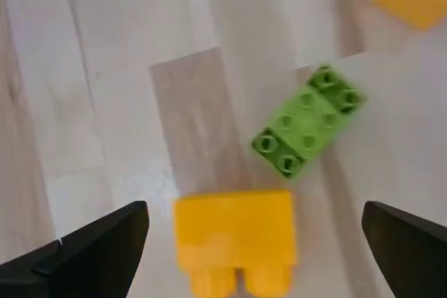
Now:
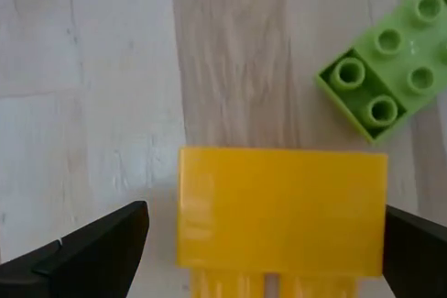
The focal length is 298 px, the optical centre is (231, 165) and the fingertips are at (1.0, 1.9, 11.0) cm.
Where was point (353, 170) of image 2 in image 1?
[272, 203]
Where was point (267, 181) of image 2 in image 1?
[225, 215]
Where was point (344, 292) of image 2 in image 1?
[281, 273]
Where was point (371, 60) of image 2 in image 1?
[280, 133]
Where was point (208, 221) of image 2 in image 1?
[194, 242]
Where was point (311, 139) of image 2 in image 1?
[258, 179]
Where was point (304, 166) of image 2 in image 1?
[246, 204]
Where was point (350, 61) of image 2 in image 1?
[265, 137]
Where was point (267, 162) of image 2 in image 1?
[223, 204]
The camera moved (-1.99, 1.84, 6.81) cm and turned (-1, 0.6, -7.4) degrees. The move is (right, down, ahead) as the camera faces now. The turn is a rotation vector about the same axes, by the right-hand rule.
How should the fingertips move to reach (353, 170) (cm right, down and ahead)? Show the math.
Same point in image 1: (272, 203)
Lens distortion: small
Corrected for the turn = (272, 203) rotated by (1, -0.6, 7.4) degrees = (264, 202)
Shift in x = 264 - 353 = -89 px
Pixels from centre = 264 - 231 = 33 px
Depth = (focal length × move right - pixels from centre × move ahead) / shift = (298 × (-1.99) - 33 × 6.81) / (-89) = (-593.02 - 224.73) / (-89) = -817.75 / (-89) = 9.2 cm
Right of the camera = (x - centre x) × depth / focal length = (353 - 231) × 9.2 / 298 = 3.8 cm
Down from the camera = (y - centre y) × depth / focal length = (170 - 165) × 9.2 / 298 = 0.2 cm
Offset = (right, down, depth) - fingertips = (3.8, 0.2, 9.2) - (1.0, 1.9, 11.0) = (2.8, -1.7, -1.8) cm
Would closing now pinch that exact spot? no
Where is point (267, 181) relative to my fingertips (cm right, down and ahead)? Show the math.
Same point in image 1: (225, 215)
Lens distortion: small
Corrected for the turn = (225, 215) rotated by (1, -0.6, 7.4) degrees = (216, 208)
Shift in x = 216 - 267 = -51 px
Pixels from centre = 216 - 231 = -15 px
Depth = (focal length × move right - pixels from centre × move ahead) / shift = (298 × (-1.99) - (-15) × 6.81) / (-51) = (-593.02 - (-102.15)) / (-51) = -490.87 / (-51) = 9.6 cm
Right of the camera = (x - centre x) × depth / focal length = (267 - 231) × 9.6 / 298 = 1.2 cm
Down from the camera = (y - centre y) × depth / focal length = (181 - 165) × 9.6 / 298 = 0.5 cm
Offset = (right, down, depth) - fingertips = (1.2, 0.5, 9.6) - (1.0, 1.9, 11.0) = (0.2, -1.4, -1.4) cm
Would closing now pinch that exact spot? maybe
